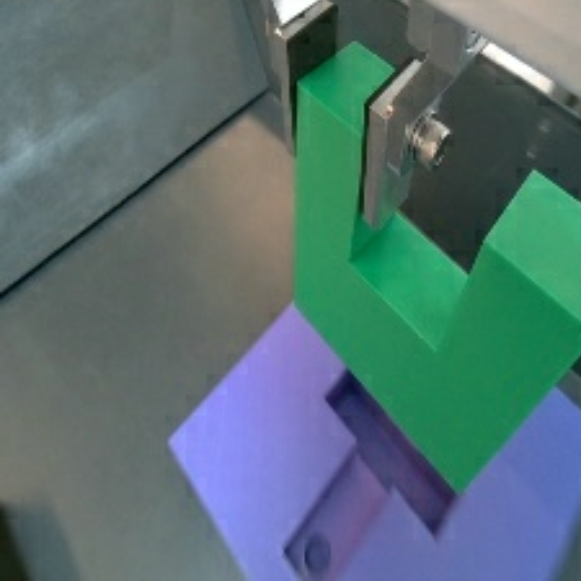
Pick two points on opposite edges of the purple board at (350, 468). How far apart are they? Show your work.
Physical span ~ 27.1 cm
Edges: (189, 418), (571, 537)
Span in the image = sqrt((571 - 189)**2 + (537 - 418)**2) = 400 px
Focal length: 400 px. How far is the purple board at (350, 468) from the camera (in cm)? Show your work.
Distance from the camera = focal length * physical span / span in the image = 400 * 27.1 / 400 = 27.1 cm
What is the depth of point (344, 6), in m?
0.429
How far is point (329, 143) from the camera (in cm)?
13.3
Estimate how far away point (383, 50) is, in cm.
41.3
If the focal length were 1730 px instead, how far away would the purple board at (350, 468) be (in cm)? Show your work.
Distance from the camera = focal length * physical span / span in the image = 1730 * 27.1 / 400 = 117.2 cm
